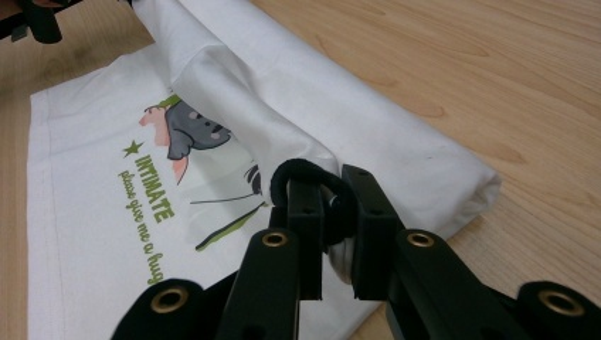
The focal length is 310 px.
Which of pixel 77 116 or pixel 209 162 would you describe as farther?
pixel 77 116

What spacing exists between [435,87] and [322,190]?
15.4 centimetres

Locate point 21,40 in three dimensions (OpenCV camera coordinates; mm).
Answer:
(-388, -181, 428)

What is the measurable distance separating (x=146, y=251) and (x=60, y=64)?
31.1 centimetres

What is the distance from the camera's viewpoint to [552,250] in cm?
13.5

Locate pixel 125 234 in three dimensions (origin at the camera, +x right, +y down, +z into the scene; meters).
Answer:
(-0.107, 0.040, 0.188)

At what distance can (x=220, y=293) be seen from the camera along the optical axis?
6.4 centimetres

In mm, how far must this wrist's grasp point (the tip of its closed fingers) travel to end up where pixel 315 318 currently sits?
66

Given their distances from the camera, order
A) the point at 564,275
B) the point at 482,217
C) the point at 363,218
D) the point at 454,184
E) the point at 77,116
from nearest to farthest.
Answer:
1. the point at 363,218
2. the point at 454,184
3. the point at 564,275
4. the point at 482,217
5. the point at 77,116

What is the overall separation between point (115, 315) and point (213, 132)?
12.6 centimetres

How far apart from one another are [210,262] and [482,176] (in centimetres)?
13.4

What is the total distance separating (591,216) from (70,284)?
271 millimetres

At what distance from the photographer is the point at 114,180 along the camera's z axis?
21.8cm

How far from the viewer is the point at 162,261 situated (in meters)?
0.171

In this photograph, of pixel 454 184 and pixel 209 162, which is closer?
pixel 454 184

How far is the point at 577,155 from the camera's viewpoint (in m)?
0.157

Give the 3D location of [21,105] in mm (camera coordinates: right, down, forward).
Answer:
(-287, -66, 316)

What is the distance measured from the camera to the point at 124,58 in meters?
0.307

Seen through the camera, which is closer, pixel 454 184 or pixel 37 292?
pixel 454 184

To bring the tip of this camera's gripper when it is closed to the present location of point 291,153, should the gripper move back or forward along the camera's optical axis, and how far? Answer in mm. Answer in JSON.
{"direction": "forward", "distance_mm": 23}

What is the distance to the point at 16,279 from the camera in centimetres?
18.7

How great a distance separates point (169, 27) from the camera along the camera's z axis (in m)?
0.220

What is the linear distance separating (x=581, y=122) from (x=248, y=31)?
212 mm

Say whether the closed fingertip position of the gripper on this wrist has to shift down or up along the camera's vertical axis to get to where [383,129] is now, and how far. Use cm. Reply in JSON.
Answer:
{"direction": "up", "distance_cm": 2.6}

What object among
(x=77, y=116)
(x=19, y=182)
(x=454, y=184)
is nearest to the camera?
(x=454, y=184)

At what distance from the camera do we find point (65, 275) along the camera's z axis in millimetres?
180

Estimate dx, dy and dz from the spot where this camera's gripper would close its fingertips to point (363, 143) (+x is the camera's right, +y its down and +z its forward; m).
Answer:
(0.022, -0.019, 0.035)
